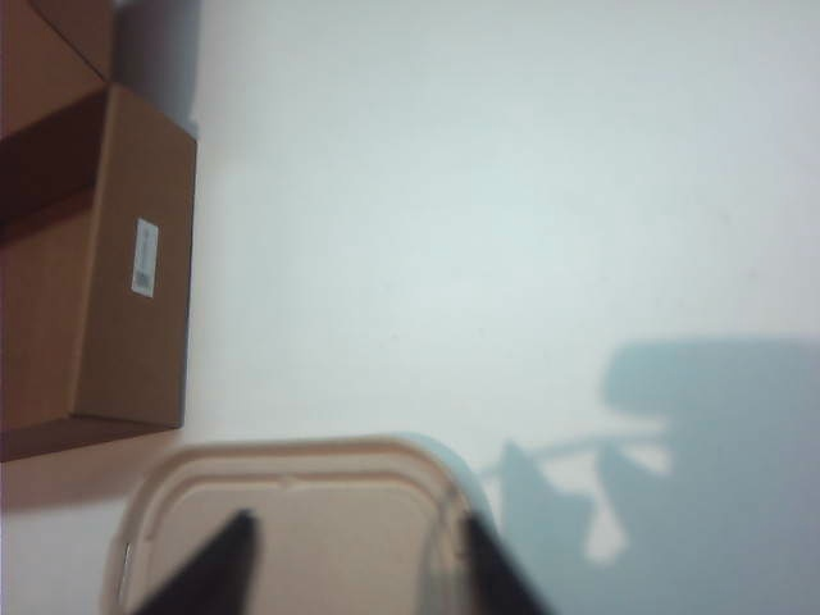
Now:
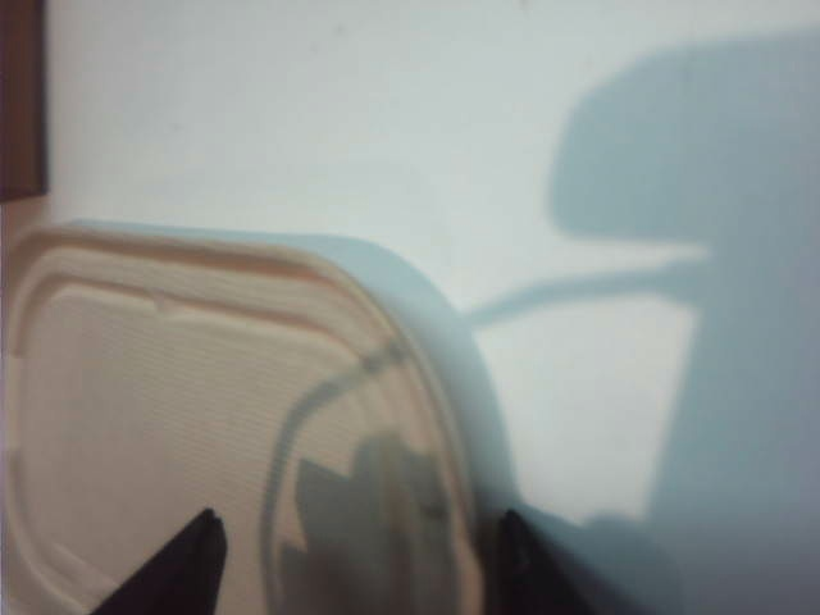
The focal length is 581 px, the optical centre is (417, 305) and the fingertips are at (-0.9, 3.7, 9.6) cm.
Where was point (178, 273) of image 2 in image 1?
[304, 461]
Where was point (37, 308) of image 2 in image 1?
[171, 503]
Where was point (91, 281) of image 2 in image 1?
[226, 476]
